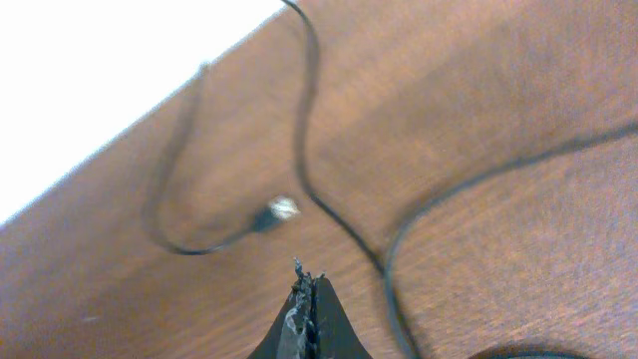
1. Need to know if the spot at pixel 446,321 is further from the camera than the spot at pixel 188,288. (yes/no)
No
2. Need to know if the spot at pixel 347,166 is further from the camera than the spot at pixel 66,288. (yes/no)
No
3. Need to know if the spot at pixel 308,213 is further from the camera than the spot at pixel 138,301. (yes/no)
No
